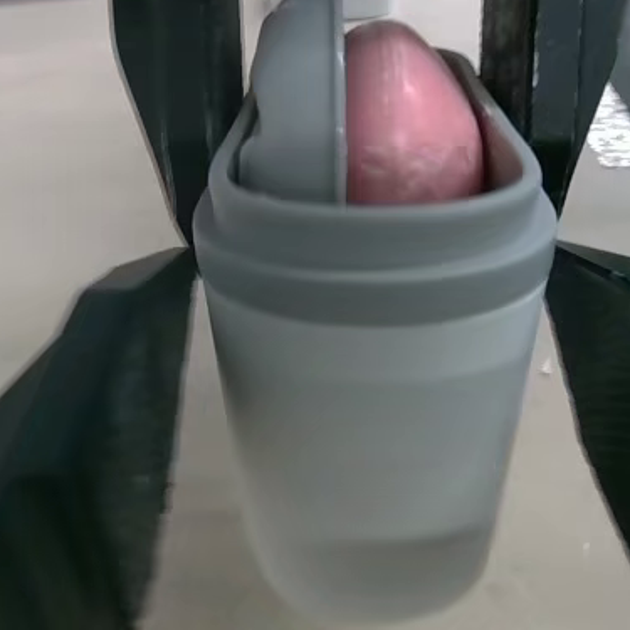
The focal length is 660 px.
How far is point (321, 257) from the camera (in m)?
0.067
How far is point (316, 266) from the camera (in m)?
0.067
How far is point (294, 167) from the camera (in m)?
0.075
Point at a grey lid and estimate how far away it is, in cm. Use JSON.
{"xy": [291, 158], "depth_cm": 7.5}
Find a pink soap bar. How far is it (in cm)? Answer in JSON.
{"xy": [414, 141], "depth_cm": 7.3}
